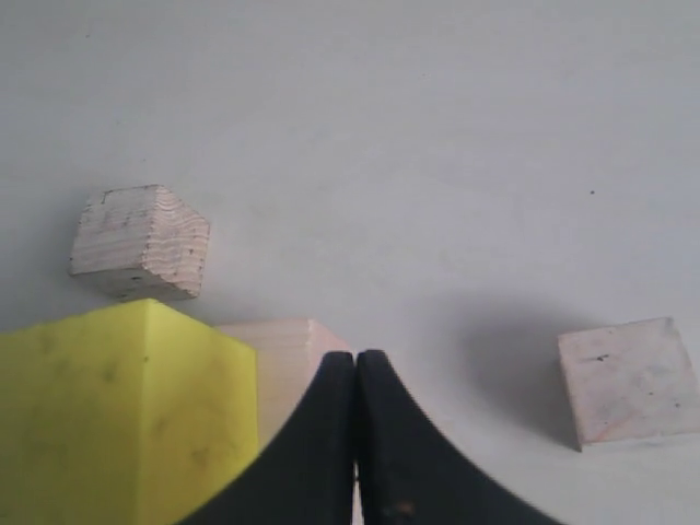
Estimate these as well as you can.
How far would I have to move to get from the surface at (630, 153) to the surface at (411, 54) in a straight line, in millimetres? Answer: about 143 mm
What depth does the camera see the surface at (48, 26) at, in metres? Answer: about 0.512 m
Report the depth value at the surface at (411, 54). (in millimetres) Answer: about 336 mm
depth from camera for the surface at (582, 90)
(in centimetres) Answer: about 28.4 cm
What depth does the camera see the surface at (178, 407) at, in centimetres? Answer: about 14.6 cm
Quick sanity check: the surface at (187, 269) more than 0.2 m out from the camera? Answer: yes
